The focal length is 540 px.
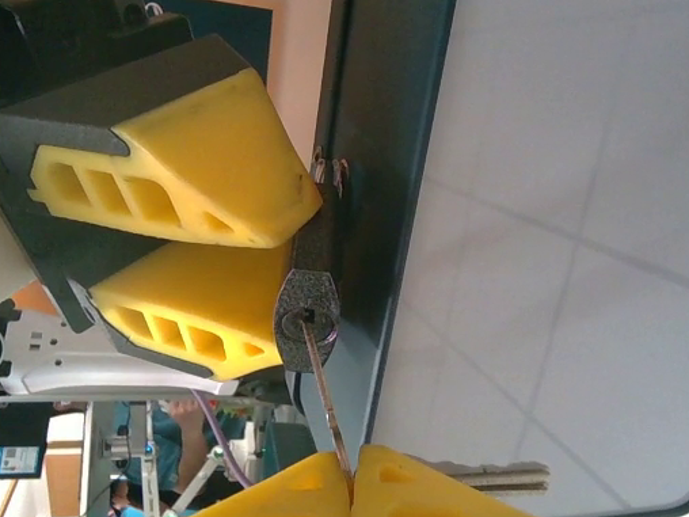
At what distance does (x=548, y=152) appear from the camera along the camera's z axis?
12.1 cm

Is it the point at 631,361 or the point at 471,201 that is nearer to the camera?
the point at 471,201

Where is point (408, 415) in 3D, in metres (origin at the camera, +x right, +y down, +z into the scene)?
(0.017, 0.042, 0.140)

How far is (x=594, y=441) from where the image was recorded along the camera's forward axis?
0.164 m

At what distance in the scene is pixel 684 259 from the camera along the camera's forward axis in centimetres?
14.3

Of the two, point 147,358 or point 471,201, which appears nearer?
point 471,201

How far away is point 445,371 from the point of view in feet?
0.450

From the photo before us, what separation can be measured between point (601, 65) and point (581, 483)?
12.7 cm

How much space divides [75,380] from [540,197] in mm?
444

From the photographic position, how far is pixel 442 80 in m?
0.106

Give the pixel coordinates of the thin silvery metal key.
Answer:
(322, 392)

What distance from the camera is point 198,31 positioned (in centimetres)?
68.0

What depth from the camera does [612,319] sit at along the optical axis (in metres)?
0.145

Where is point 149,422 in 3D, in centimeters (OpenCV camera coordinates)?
(-36.9, 31.1, 99.4)

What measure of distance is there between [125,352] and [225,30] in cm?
62.4

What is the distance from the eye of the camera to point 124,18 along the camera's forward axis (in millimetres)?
153

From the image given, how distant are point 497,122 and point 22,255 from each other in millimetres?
135

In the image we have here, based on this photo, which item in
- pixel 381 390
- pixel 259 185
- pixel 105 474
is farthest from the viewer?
pixel 105 474
